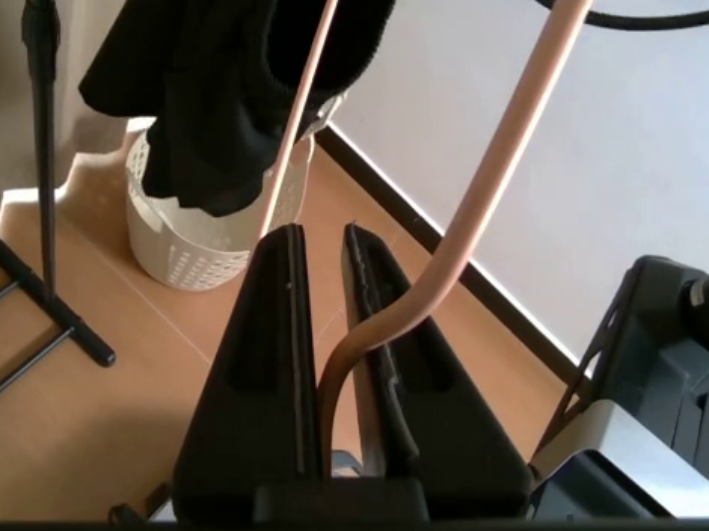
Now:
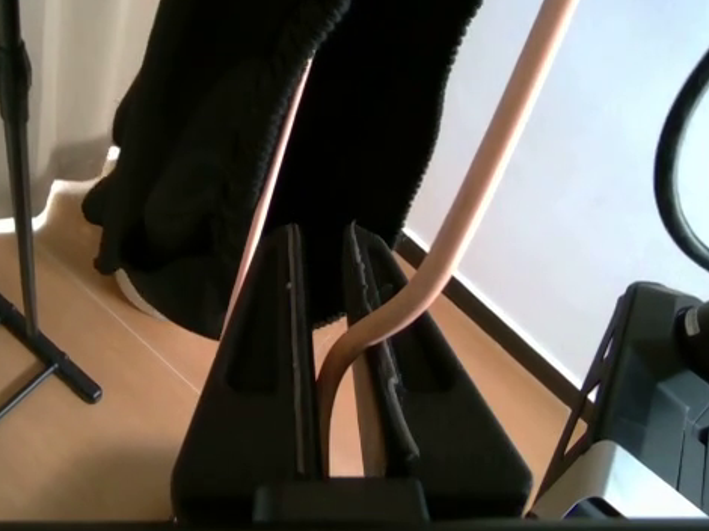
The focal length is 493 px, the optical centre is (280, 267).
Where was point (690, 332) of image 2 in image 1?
[694, 303]
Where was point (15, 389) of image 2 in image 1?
[33, 350]
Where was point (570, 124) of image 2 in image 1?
[590, 106]
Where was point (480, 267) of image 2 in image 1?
[492, 249]
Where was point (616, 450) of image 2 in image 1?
[614, 408]
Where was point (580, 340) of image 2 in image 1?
[588, 324]
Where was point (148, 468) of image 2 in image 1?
[161, 430]
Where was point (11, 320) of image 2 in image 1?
[29, 284]
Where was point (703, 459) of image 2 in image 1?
[699, 421]
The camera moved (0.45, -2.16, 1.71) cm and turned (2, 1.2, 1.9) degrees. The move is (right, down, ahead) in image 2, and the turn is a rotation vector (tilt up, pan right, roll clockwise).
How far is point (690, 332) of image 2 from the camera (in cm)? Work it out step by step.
In image 1: (694, 303)
Lens distortion: too large to triangulate
Depth: about 42.3 cm
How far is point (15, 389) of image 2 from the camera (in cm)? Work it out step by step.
In image 1: (33, 350)
Lens distortion: small
Corrected for the turn = (33, 350) rotated by (-2, -1.2, -1.9) degrees = (21, 377)
Shift in y = 377 - 389 = -12 px
Pixels from centre = 377 - 267 = 110 px
Depth = (focal length * move down - pixels from centre * move ahead) / shift = (493 * (-2.16) - 110 * 1.71) / (-12) = (-1064.88 - 188.1) / (-12) = -1252.98 / (-12) = 104.4 cm
